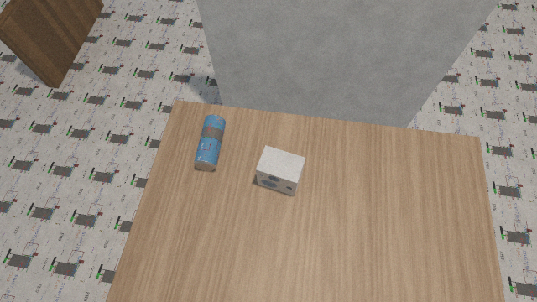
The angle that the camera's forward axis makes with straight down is 26°.
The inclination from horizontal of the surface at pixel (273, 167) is 0°.
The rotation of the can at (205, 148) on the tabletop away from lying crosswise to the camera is 83°.
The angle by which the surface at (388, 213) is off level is 0°.
